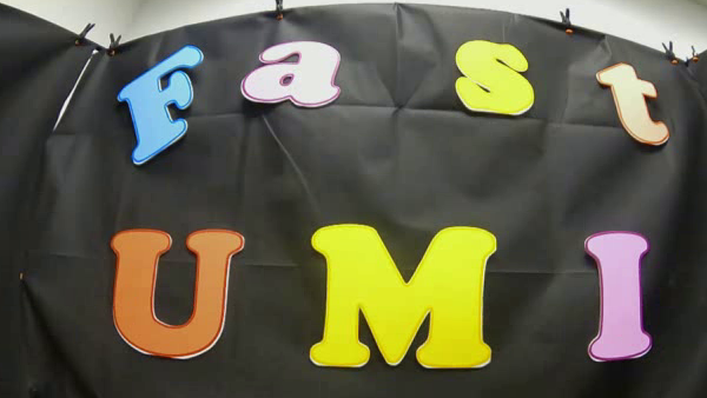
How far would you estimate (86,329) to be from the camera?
0.614 metres

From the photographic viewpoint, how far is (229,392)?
584 mm

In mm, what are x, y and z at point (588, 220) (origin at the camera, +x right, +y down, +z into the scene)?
(490, 24, 685)

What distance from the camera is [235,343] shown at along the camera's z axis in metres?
0.621

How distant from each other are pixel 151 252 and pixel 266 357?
1.117 feet

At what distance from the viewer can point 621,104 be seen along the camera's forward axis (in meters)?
0.819

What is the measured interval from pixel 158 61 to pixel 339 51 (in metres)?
0.490

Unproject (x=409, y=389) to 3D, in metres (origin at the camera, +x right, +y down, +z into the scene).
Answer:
(0.103, 0.383, 0.590)

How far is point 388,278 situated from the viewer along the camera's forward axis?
67.3 cm

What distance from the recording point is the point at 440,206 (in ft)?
2.402

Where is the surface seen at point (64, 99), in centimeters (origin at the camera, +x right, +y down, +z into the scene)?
(-80.4, -39.0, 81.5)

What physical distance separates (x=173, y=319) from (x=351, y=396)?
1.261 ft

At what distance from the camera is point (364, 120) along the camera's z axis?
796mm

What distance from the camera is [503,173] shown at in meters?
0.763

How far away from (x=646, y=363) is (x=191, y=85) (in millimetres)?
1267

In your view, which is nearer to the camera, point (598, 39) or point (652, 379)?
point (652, 379)

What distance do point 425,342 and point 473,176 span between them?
392 millimetres

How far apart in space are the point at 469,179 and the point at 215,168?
52.8 cm

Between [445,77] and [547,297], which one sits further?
[445,77]

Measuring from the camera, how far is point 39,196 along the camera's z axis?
2.292 ft

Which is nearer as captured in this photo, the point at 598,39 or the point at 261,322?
the point at 261,322
